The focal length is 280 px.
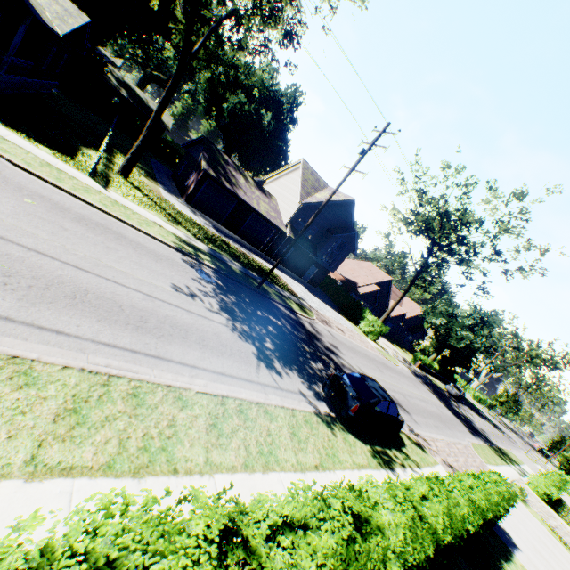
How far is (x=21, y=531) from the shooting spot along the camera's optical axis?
2.00m

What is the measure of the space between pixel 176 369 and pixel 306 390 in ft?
18.3

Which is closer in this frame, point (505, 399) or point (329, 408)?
point (329, 408)

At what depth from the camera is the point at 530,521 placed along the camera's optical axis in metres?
16.5

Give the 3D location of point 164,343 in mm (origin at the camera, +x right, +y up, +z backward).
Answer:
(-3172, -1534, -7492)

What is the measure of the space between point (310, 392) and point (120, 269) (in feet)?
26.1

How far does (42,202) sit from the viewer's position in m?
9.16

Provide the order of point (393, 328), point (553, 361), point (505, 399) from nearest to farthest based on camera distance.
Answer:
point (393, 328)
point (505, 399)
point (553, 361)

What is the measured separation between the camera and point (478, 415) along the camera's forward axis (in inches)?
1764

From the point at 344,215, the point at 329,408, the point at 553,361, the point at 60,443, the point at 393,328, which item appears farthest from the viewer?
the point at 553,361

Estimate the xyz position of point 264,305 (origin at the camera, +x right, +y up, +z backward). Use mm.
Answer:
(-1184, -1184, -16125)

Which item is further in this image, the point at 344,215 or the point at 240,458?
the point at 344,215

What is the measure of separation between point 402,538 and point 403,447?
8.91 m

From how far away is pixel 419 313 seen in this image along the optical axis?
4956cm

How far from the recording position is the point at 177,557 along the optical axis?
238 cm

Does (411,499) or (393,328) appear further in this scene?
(393,328)

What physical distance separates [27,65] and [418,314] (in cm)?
5685

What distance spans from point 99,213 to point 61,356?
8248 mm

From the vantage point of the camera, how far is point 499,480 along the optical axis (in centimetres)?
1182

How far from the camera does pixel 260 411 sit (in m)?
7.69

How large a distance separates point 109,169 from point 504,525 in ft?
92.0

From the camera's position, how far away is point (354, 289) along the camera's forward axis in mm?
42094

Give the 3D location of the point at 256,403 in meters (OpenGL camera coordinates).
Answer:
(-0.78, -3.26, -7.88)
